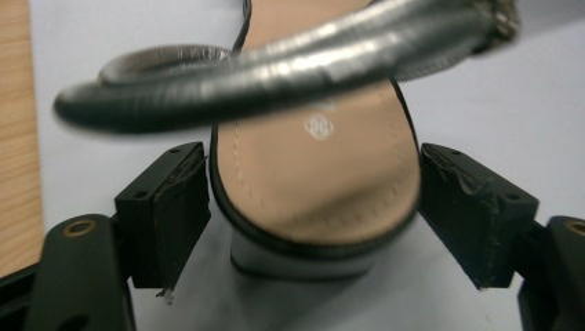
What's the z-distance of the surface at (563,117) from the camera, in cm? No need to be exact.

about 15 centimeters

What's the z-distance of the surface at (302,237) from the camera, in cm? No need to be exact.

about 7 centimeters

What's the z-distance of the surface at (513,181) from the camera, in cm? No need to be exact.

about 13 centimeters

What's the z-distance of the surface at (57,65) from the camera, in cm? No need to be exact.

about 15 centimeters

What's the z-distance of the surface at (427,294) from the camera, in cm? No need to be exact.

about 11 centimeters

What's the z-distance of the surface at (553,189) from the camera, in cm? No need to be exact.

about 13 centimeters

